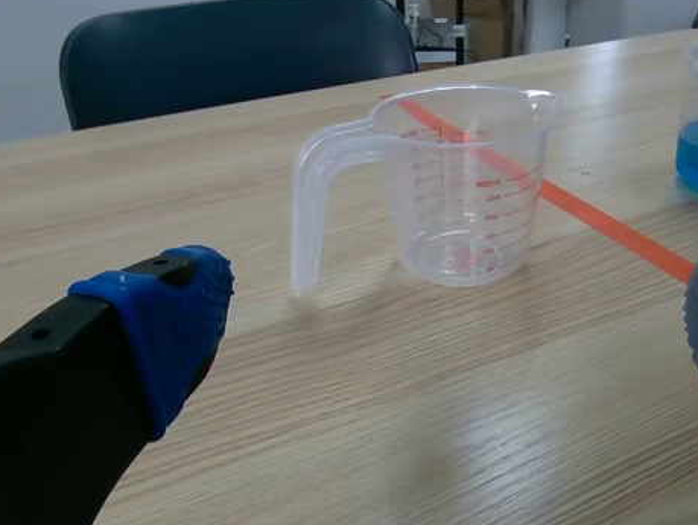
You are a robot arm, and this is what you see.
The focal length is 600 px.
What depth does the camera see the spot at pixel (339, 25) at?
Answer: ~81.3 cm.
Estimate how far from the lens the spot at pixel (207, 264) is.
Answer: ~10.8 cm.
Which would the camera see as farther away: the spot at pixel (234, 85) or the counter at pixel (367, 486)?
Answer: The spot at pixel (234, 85).
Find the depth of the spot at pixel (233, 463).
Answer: ~23.6 cm.
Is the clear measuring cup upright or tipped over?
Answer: Upright
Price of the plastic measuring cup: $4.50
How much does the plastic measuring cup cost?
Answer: The plastic measuring cup costs $4.50.
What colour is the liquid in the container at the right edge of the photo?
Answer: The liquid is blue.
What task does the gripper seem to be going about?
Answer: Picking up a measuring cup
